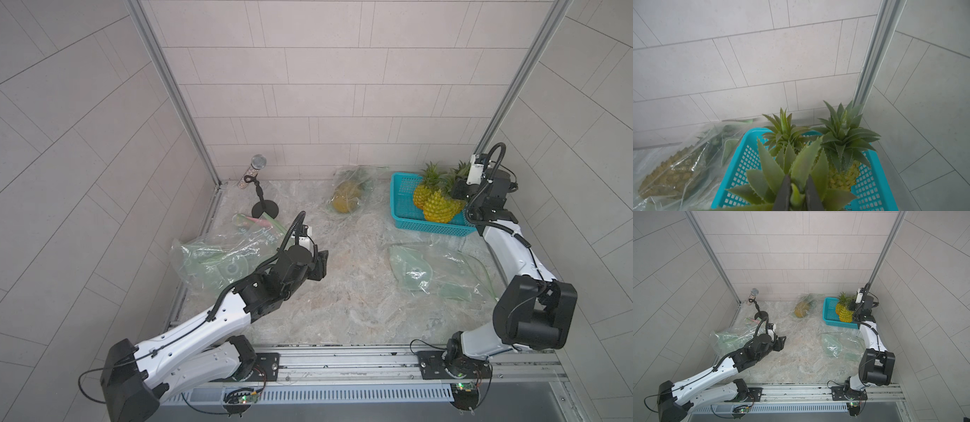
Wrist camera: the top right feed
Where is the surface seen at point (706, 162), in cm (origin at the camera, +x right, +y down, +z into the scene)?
(-26.5, 13.7, 34.7)

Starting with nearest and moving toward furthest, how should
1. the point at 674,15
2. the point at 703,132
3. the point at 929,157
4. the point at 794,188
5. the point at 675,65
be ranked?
the point at 794,188 → the point at 929,157 → the point at 674,15 → the point at 675,65 → the point at 703,132

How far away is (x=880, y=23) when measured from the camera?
0.271 metres

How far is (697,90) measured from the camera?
36.2 centimetres

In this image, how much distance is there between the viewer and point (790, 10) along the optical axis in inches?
10.30

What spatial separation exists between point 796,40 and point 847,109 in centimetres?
21.6

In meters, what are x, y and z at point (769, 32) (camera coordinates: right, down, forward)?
(-0.066, -0.178, 0.286)

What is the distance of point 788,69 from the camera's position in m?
0.352

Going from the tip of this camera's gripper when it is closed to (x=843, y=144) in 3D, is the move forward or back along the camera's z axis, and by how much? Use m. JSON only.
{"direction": "forward", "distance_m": 0.099}

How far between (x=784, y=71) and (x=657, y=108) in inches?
17.08

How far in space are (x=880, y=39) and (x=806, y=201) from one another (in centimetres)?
36.2

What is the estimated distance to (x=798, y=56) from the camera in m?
0.330

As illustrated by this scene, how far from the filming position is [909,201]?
28.2cm

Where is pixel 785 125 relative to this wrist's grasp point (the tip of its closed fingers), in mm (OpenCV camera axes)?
(-24, -24, 149)

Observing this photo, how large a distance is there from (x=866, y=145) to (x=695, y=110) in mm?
510

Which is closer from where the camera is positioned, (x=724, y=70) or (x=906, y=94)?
(x=906, y=94)

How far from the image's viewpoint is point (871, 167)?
271 millimetres

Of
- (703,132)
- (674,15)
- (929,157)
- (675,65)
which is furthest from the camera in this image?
(703,132)

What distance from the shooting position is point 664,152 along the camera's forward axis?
0.484 meters

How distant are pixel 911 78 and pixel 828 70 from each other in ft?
0.624

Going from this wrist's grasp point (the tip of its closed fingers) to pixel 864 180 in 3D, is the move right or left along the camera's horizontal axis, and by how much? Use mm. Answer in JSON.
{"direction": "right", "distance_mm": 167}

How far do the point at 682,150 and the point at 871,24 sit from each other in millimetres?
621

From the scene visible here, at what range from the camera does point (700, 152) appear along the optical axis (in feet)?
1.145

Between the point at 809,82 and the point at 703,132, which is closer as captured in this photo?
the point at 809,82

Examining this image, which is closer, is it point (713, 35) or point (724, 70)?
point (713, 35)

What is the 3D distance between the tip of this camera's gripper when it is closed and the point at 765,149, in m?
0.037

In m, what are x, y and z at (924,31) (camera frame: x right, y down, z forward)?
(0.226, -0.133, 0.208)
